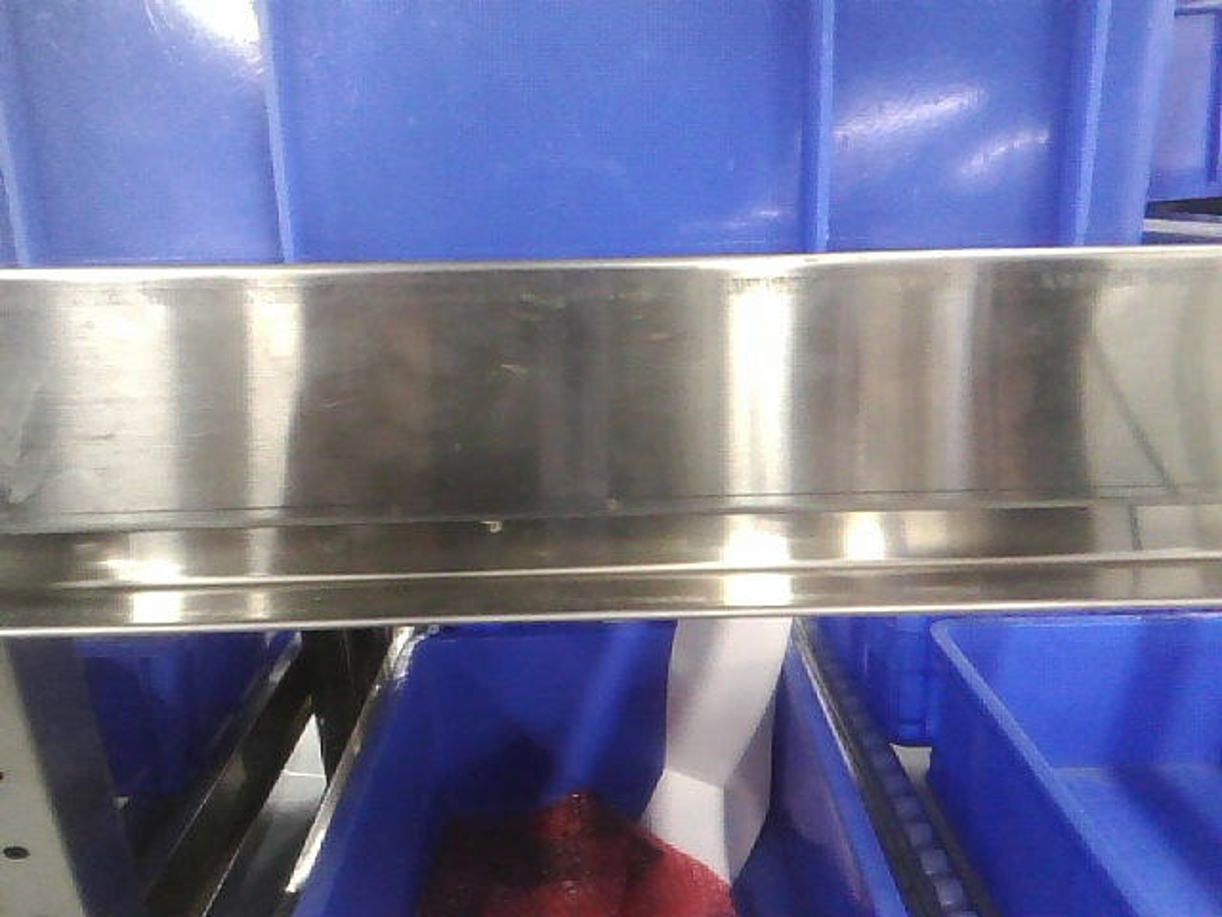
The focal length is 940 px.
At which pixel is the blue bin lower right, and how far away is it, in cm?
(1075, 753), 91.3 cm
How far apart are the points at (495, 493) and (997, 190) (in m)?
0.156
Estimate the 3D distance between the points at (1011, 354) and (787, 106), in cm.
8.7
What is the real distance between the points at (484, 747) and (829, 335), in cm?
73.8
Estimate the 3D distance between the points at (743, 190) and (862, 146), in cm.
3.3
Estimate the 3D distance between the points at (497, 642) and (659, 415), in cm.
65.4
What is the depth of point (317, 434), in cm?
24.7
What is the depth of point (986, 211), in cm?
25.1
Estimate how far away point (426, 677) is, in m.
0.856
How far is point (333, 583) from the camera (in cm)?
28.7
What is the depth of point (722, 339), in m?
0.241
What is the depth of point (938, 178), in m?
0.249
